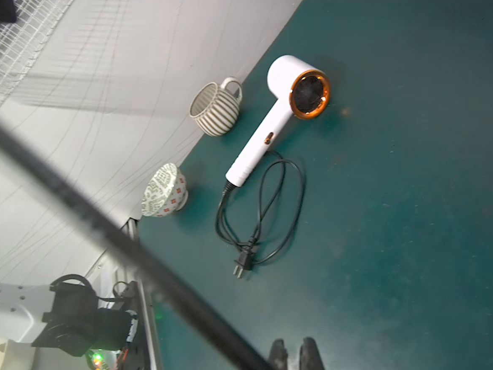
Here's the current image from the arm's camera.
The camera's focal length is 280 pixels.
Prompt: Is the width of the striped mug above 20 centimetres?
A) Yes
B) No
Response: B

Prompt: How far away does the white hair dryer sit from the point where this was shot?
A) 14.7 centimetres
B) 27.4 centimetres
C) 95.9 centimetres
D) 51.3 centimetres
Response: D

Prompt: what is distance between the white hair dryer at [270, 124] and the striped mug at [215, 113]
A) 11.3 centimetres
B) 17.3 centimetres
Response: B

